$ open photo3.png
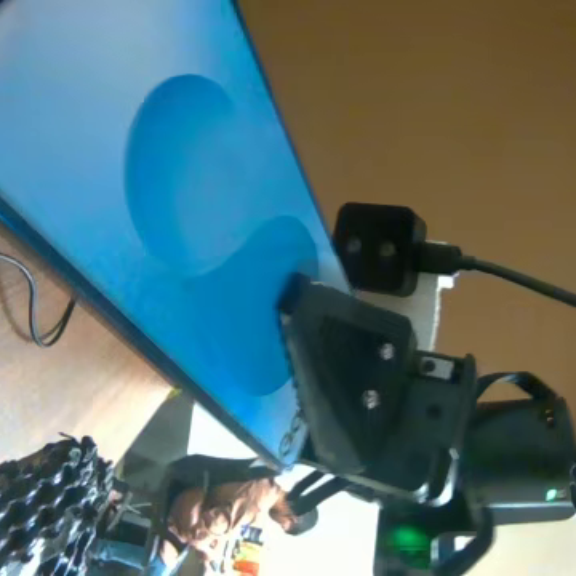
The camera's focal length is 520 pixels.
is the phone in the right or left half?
left
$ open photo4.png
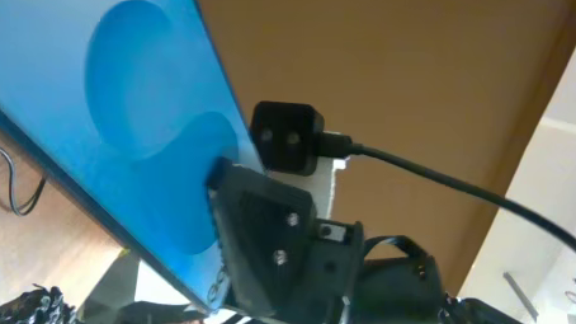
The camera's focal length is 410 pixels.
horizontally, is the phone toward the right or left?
left
